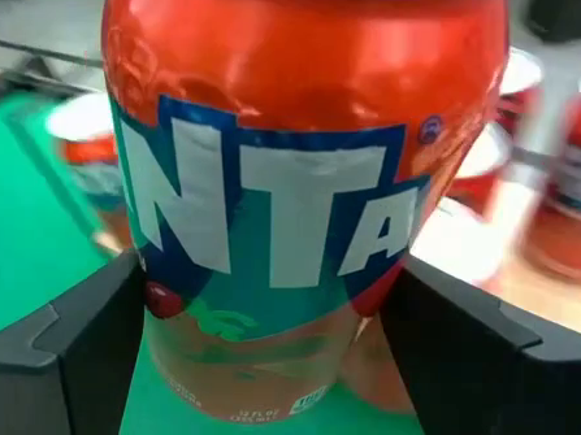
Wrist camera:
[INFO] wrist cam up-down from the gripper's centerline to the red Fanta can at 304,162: Up by 4.1 centimetres.
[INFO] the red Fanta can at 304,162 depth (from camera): 5.6 centimetres.
